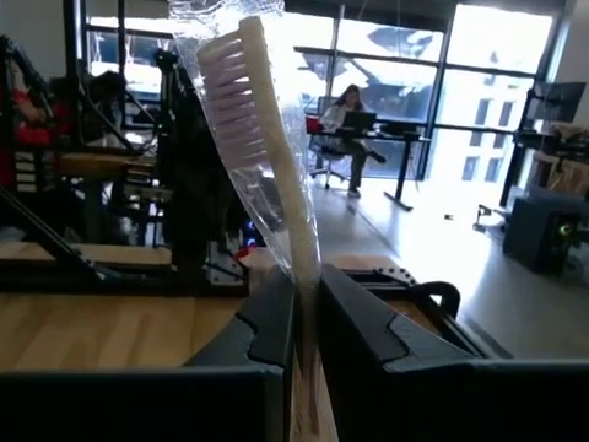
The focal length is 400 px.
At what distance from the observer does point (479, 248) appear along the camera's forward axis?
3.29 metres

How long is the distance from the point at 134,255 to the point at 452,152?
464.9 centimetres

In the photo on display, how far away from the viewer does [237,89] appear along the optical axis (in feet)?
0.37

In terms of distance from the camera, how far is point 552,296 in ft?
8.60

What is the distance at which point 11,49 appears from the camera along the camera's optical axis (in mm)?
1375

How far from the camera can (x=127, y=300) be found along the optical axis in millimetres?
560

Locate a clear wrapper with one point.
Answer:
[249, 111]

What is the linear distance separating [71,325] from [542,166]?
3.93 metres

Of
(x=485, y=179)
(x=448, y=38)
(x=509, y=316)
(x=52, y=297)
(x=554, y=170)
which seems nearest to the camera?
(x=52, y=297)

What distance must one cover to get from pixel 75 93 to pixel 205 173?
1.47 metres

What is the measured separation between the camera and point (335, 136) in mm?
3936

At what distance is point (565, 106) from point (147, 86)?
3.56m

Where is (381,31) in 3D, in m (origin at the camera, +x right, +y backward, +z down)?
(0.921, -4.282, -2.028)

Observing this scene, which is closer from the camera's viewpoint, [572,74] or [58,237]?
[58,237]

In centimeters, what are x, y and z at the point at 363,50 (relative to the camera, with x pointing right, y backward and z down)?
(74.3, -431.8, -183.3)

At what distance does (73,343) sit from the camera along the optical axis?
18.05 inches

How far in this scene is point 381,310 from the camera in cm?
7.8

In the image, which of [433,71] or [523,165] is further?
[433,71]
